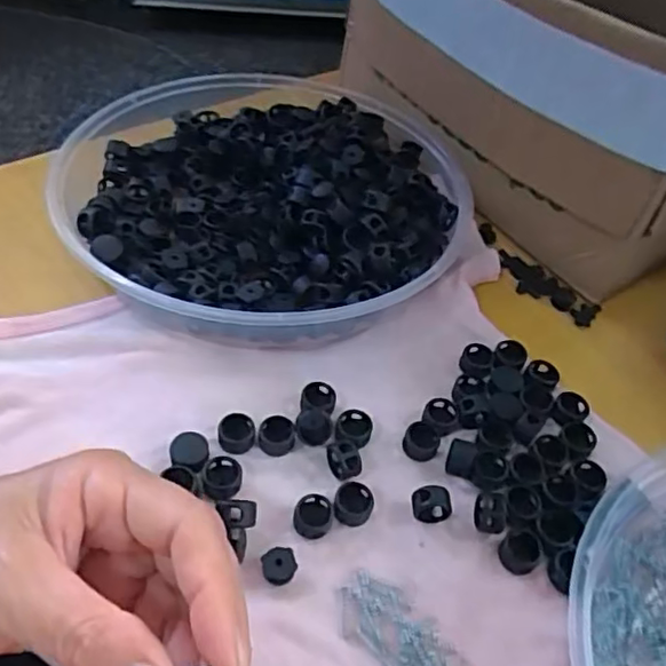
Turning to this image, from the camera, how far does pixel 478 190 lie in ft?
1.378

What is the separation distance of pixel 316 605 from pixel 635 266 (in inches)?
10.29

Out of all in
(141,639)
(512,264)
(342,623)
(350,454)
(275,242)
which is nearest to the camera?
(141,639)

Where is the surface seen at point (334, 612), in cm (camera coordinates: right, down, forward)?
(0.1, 11.2, 26.5)

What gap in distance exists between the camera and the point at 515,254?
41.7 centimetres

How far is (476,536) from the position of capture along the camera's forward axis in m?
0.293

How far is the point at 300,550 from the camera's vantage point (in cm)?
27.9

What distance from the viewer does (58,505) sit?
0.208 m

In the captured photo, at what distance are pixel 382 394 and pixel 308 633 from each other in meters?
0.121

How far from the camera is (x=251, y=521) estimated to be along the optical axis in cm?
27.6

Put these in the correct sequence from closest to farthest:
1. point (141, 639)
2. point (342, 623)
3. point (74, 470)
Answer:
point (141, 639) < point (74, 470) < point (342, 623)

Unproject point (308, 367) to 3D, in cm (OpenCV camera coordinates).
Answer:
(-1.3, 1.8, 34.0)

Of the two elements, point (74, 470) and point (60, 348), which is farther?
point (60, 348)

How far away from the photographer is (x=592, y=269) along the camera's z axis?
388 mm

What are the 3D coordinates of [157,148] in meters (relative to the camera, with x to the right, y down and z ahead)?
(-0.113, -0.119, 0.428)

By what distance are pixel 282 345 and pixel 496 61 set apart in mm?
193

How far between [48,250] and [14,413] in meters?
0.119

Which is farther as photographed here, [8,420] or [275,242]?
[275,242]

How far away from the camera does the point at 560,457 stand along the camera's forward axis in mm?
316

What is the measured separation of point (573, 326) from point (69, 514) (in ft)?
0.960

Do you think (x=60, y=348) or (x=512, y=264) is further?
(x=512, y=264)

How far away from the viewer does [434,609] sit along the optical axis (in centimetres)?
27.0

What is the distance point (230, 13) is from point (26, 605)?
1.595 m
